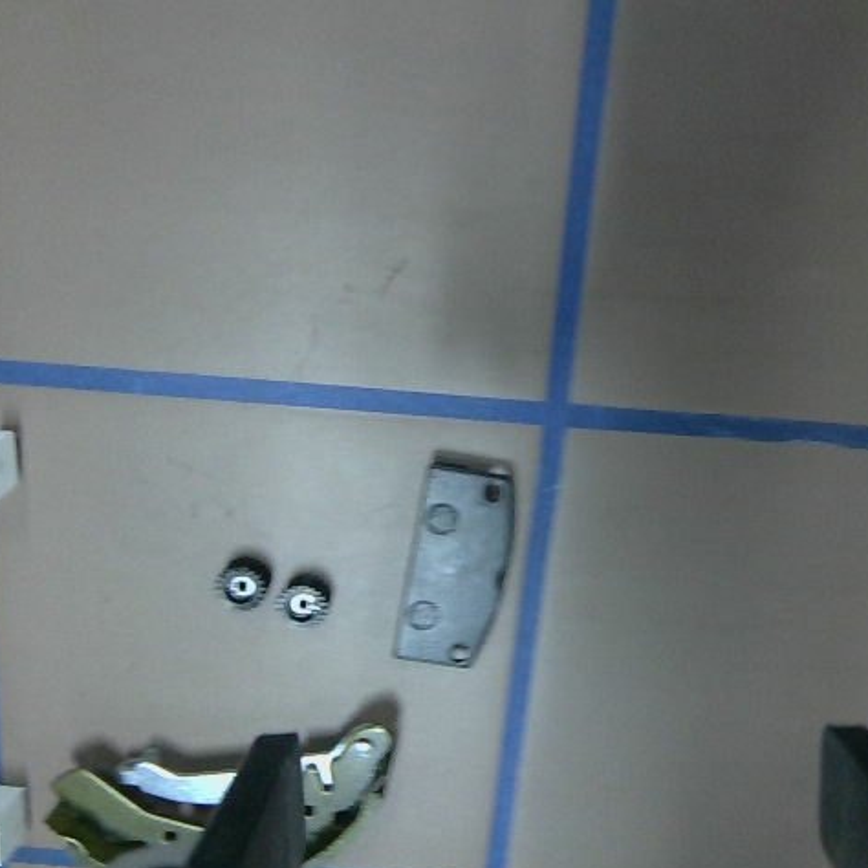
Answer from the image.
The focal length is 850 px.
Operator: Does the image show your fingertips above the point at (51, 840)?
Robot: Yes
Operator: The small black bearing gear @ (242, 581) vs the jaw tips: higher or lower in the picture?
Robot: Higher
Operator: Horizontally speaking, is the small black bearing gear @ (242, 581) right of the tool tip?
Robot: No
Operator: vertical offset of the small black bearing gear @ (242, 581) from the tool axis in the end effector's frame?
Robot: 2.5 cm down
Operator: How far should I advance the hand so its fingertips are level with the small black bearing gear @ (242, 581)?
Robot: 20.3 cm
